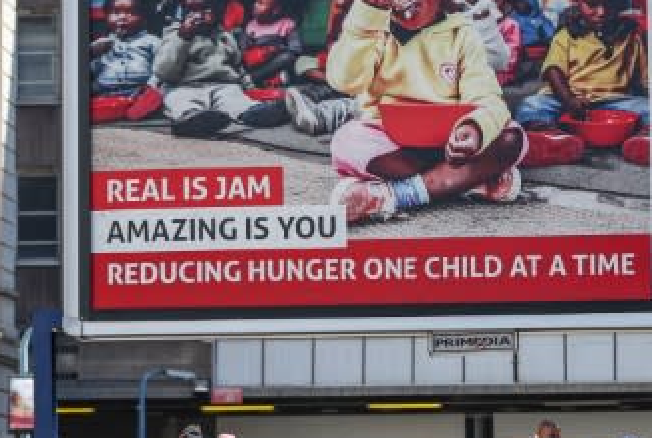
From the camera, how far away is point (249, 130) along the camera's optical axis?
2571 centimetres

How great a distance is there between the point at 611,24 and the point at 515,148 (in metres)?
1.36

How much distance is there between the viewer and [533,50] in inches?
1006

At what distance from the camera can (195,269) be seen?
83.7 feet

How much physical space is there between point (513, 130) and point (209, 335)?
3.13 metres

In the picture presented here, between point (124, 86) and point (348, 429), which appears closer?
point (124, 86)

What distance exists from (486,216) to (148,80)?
10.4ft

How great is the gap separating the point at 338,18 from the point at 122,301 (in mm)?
3058

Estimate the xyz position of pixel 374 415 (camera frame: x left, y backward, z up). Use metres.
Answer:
(-1.07, -65.09, -4.29)

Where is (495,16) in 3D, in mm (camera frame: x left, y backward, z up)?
(-1461, -25586, 1734)

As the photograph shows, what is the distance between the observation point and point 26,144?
65.3m

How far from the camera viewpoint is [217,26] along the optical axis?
84.3 ft

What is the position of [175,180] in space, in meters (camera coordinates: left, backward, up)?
(1.29, -25.67, 0.33)

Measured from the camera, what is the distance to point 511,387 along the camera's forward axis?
62.9 metres

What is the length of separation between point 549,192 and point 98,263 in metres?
3.93

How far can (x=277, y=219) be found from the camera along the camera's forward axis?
25.6 m

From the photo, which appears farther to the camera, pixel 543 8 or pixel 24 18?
pixel 24 18

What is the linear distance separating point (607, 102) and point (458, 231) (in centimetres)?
171

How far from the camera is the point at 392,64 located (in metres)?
25.6

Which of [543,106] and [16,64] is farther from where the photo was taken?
[16,64]

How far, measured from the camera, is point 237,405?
63.3 meters
